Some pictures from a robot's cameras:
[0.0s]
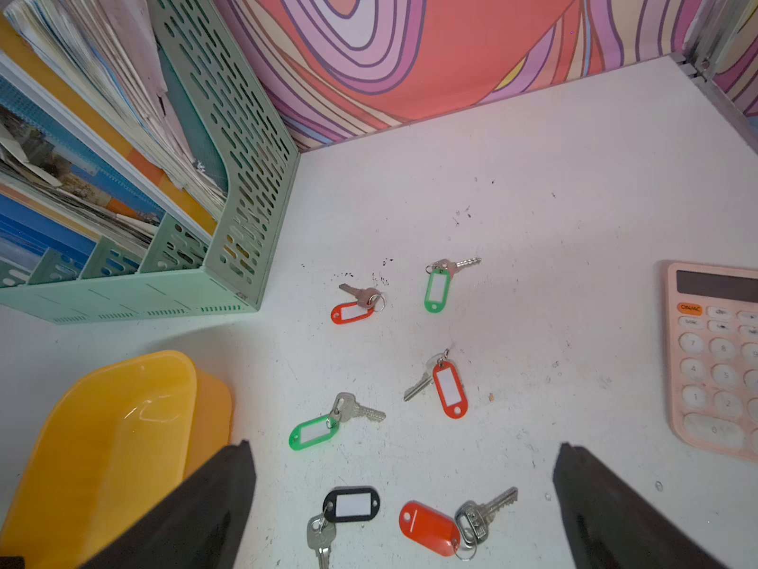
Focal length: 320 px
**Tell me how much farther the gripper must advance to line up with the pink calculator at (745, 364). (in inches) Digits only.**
5.3

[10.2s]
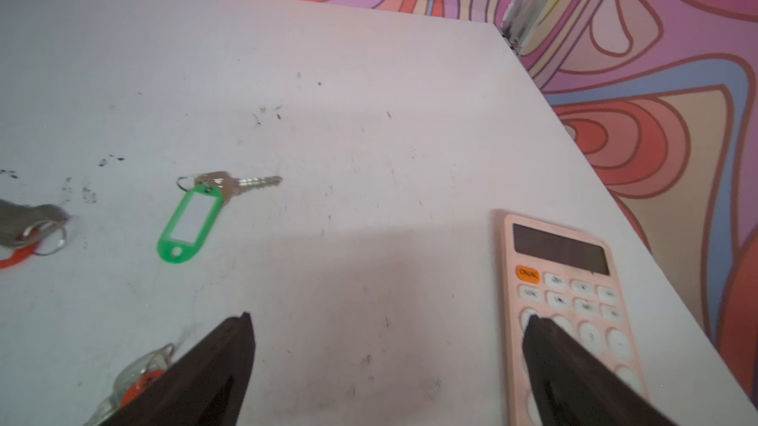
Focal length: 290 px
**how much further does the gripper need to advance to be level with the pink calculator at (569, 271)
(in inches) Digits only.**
3.5

